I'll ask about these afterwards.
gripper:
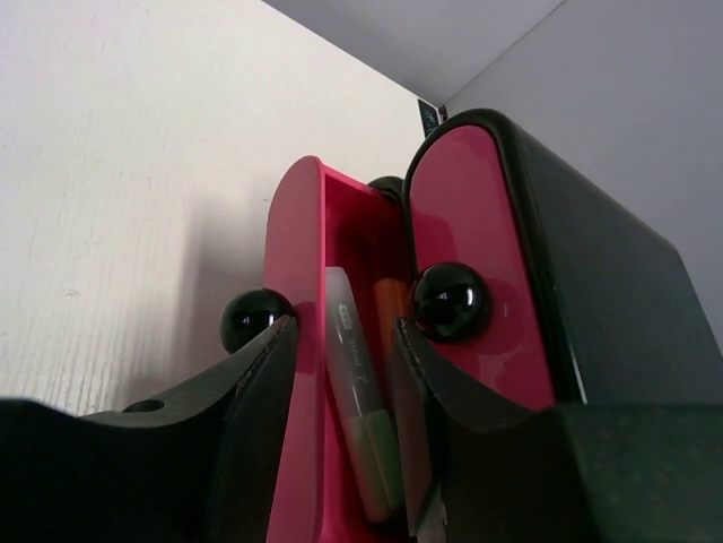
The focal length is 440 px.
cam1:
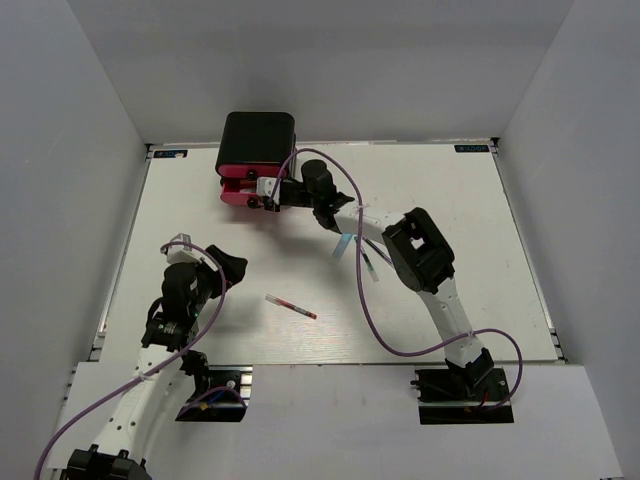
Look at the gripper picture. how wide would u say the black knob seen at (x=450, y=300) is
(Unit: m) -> 0.03 m
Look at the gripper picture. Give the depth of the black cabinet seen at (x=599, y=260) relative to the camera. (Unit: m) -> 0.18 m
